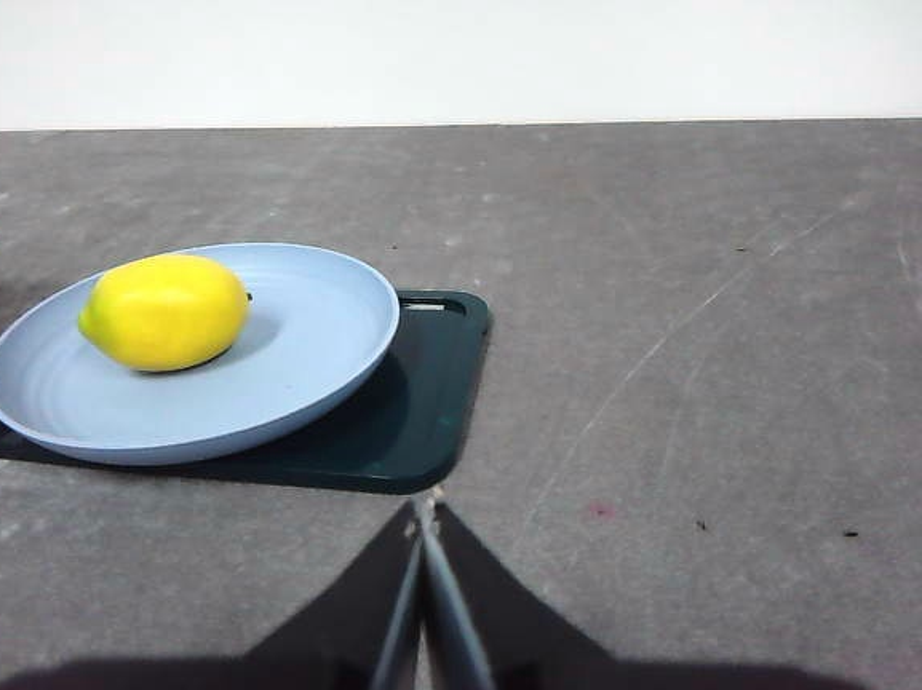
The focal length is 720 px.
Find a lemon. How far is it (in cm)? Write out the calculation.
Position in the image: (171, 310)
Edge pixels: (163, 254), (163, 369)
Size in the image = 369 - 254 = 115 px
Actual size ≈ 5.6 cm
Distance from the camera = focal length * actual size / size in the image = 720 * 5.6 / 115 = 35.1 cm
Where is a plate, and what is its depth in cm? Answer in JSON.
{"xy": [323, 318], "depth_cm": 39.4}
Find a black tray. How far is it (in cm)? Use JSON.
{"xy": [390, 440], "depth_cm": 31.7}
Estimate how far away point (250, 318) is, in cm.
40.4
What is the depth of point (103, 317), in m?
0.34
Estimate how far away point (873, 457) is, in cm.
29.7
